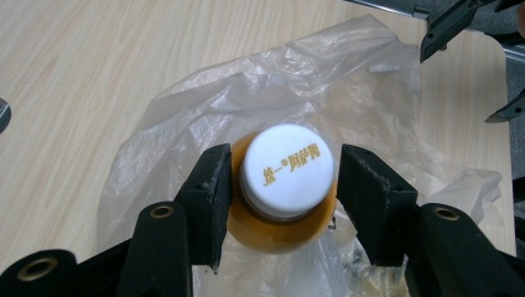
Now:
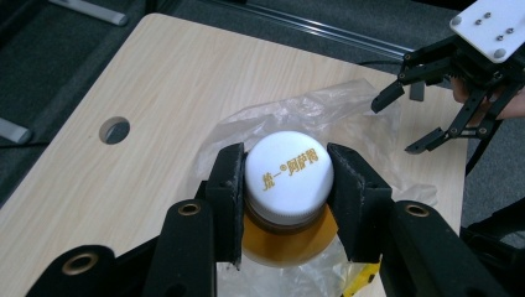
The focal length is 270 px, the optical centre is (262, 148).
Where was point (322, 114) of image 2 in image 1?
[317, 71]
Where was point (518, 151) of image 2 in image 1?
hidden
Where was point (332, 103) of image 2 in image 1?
[329, 54]
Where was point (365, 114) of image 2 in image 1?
[373, 69]
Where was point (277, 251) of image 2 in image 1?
moved
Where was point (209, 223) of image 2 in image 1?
on the gripper
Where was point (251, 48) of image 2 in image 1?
out of view
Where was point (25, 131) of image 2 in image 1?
out of view
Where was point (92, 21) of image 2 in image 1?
out of view
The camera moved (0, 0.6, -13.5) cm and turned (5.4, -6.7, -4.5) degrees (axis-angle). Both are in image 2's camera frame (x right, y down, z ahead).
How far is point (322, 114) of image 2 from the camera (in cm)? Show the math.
Match in image 1: (317, 71)
Lens distortion: small
Without the rotation = (317, 71) rotated by (-5.4, 6.7, 4.5) degrees = (354, 102)
Disparity in x = 354 - 322 = 32 px
Pixels from centre = 354 - 262 = 92 px
Depth = (focal length × move right - pixels from centre × move ahead) / disparity = (270 × 0 - 92 × (-13.5)) / 32 = (0 - (-1242)) / 32 = 1242 / 32 = 38.8 cm
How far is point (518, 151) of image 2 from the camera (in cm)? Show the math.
Match in image 1: hidden, so can't triangulate
Depth by eye ≈ 106.5 cm
